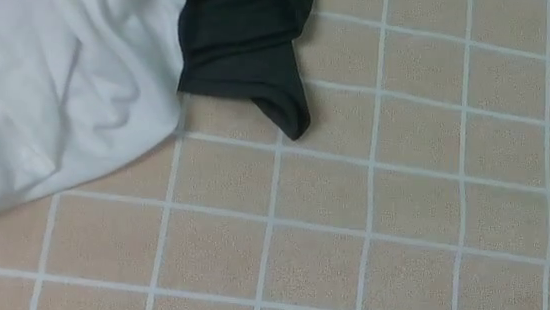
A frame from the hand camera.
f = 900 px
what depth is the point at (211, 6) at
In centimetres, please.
around 46.1 cm
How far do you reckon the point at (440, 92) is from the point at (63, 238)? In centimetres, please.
around 20.5 cm
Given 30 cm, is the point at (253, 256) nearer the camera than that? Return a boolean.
false
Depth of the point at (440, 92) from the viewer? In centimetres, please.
around 48.1 cm
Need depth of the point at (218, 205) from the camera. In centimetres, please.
around 44.4 cm
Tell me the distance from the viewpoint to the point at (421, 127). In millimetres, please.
around 473 mm
